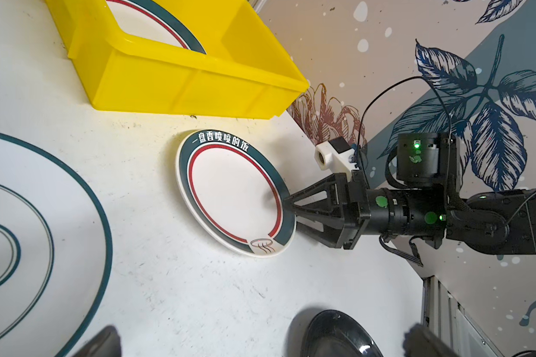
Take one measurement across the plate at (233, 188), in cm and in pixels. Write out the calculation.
Actual size ~ 17.9 cm
Opposite edges: (182, 140), (287, 245)
Size in the image = sqrt((287 - 182)**2 + (245 - 140)**2) = 148 px
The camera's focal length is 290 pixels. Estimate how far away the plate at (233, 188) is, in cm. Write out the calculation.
Depth = focal length * actual size / size in the image = 290 * 17.9 / 148 = 35.1 cm
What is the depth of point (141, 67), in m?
0.306
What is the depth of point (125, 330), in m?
0.216
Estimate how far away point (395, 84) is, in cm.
59.0
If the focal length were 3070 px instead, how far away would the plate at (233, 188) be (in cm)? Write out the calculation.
Depth = focal length * actual size / size in the image = 3070 * 17.9 / 148 = 371.3 cm
